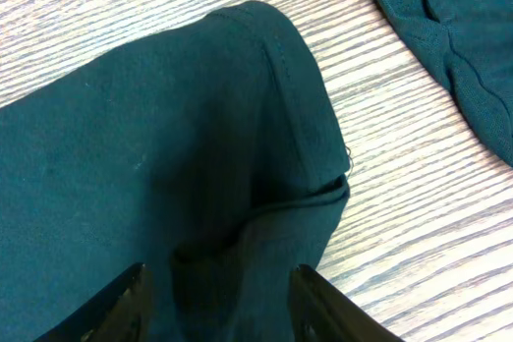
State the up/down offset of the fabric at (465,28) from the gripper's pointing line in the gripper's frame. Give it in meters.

up: 0.067m

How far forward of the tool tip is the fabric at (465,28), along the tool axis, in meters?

about 0.093m

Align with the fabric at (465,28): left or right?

right

